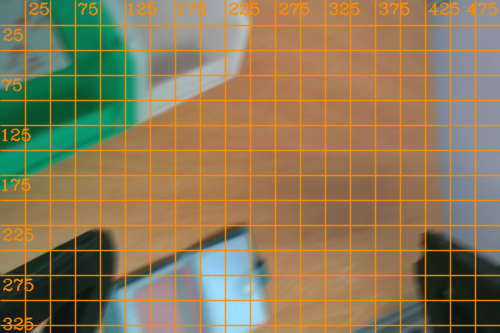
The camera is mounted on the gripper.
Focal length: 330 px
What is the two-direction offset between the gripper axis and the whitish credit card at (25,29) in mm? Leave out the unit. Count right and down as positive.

(-177, -39)

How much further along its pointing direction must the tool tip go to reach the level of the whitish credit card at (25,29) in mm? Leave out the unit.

171

